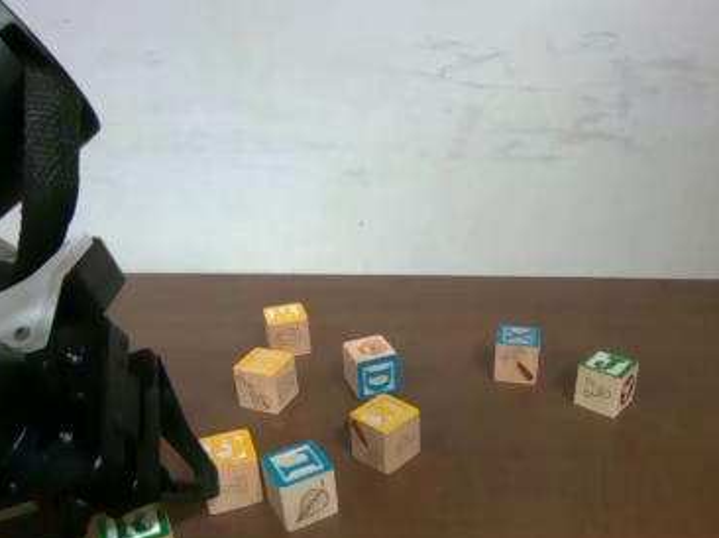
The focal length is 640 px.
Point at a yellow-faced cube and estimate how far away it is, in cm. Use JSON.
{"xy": [266, 374], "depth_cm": 41.4}
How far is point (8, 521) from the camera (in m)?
0.226
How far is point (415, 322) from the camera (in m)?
0.544
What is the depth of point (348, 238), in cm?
61.8
